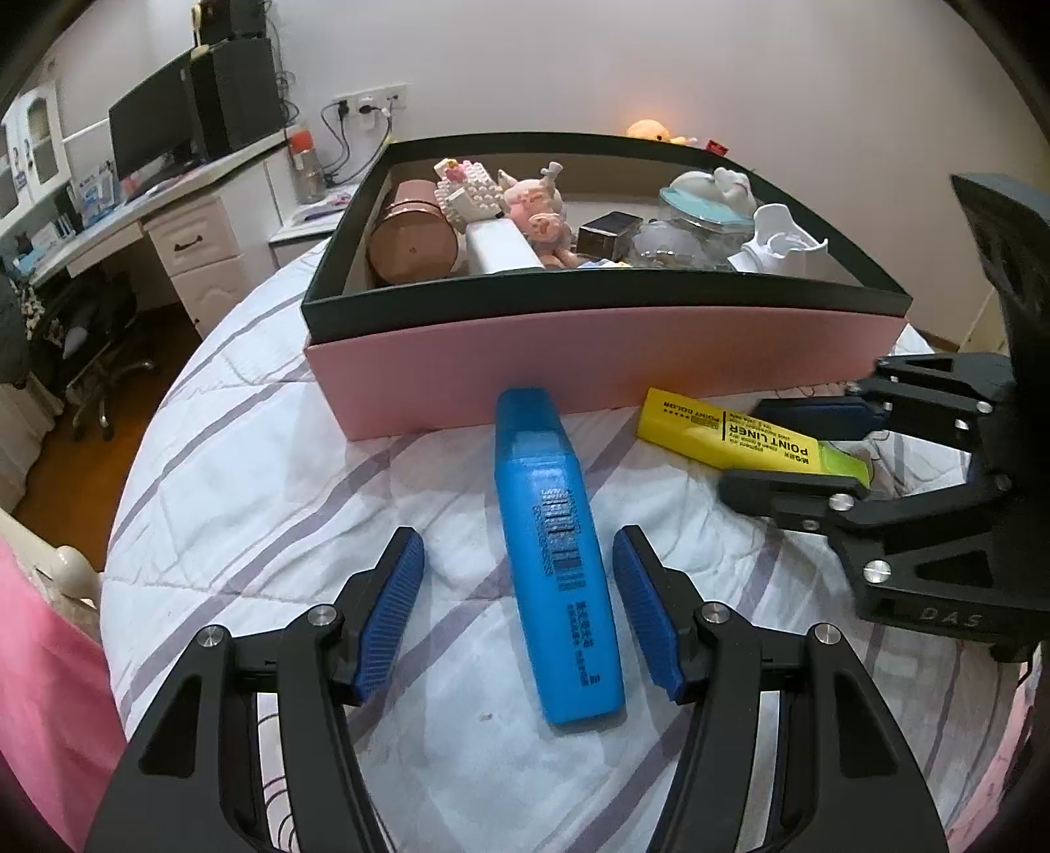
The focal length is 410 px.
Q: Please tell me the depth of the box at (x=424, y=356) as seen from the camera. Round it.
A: 12 cm.
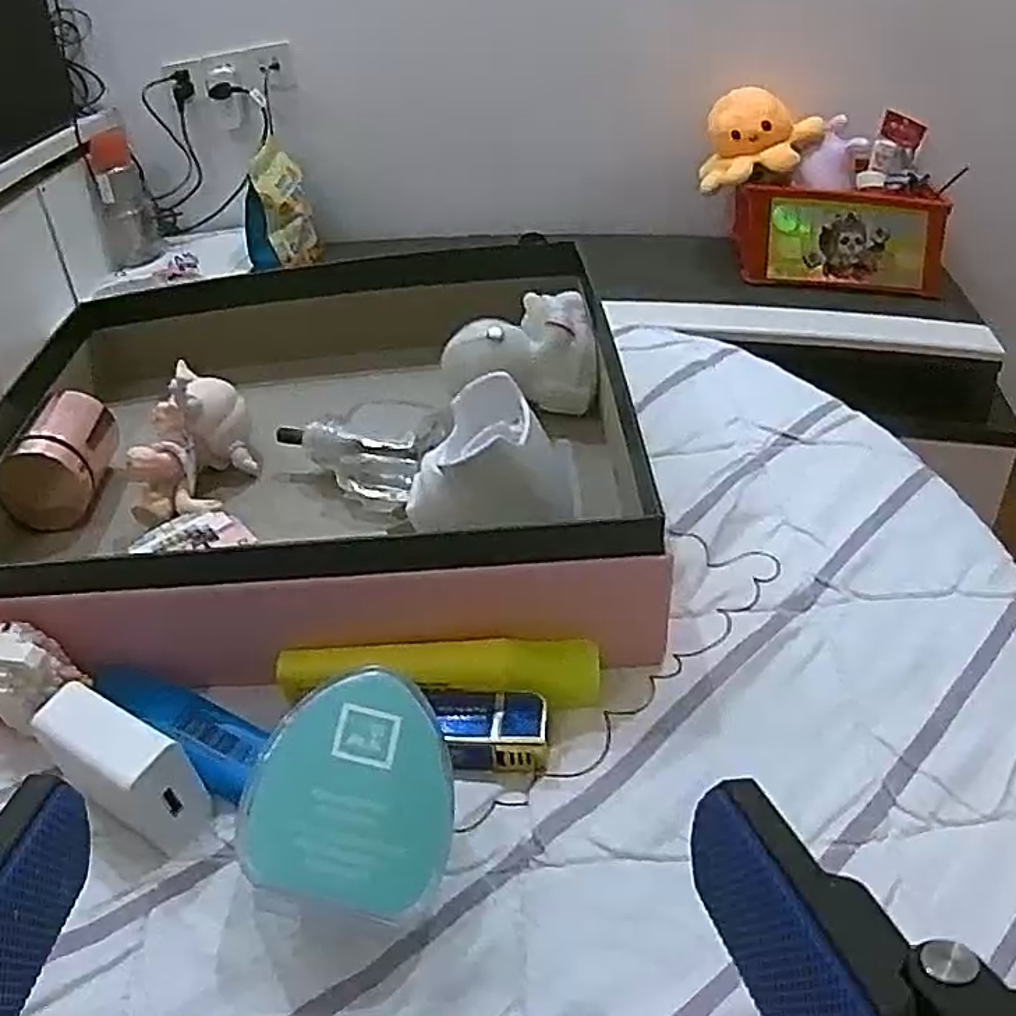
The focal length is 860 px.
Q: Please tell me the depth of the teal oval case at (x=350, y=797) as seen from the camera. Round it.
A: 21 cm.
